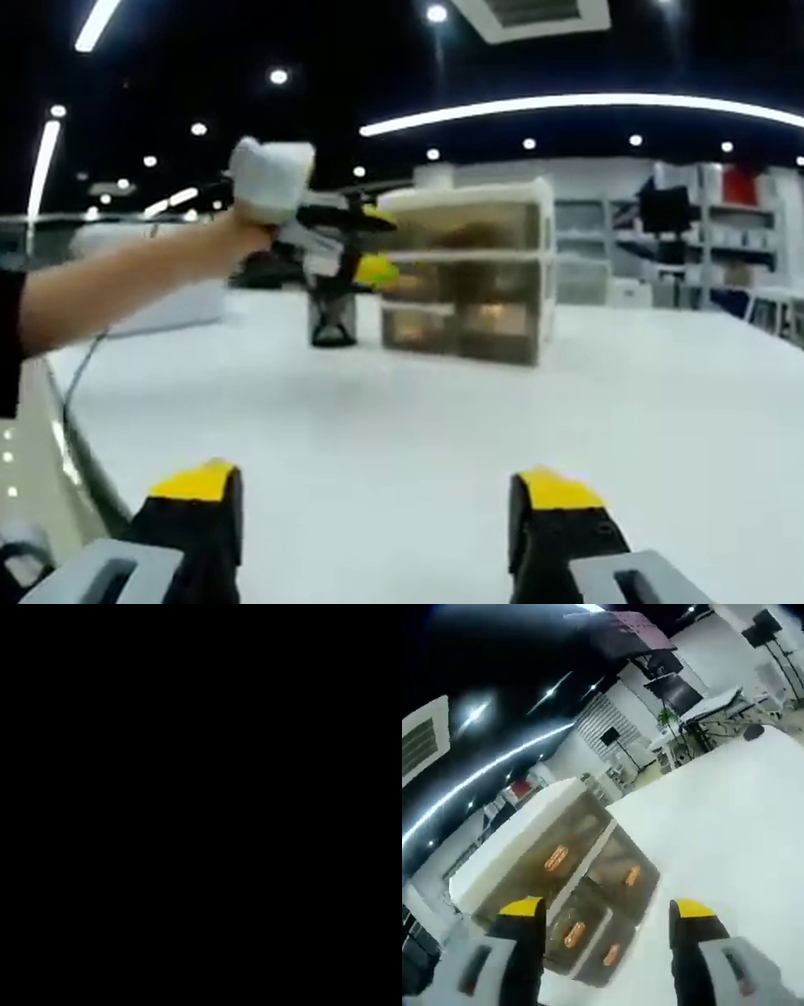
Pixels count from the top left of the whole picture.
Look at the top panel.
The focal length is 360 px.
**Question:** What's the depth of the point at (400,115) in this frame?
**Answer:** The distance from the camera to the point at (400,115) is 157.0 inches.

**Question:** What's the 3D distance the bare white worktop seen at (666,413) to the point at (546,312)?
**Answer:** The bare white worktop seen at (666,413) and the point at (546,312) are 8.3 inches apart.

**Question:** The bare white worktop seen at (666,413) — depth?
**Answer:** The bare white worktop seen at (666,413) lies at roughly 10.4 inches from the camera.

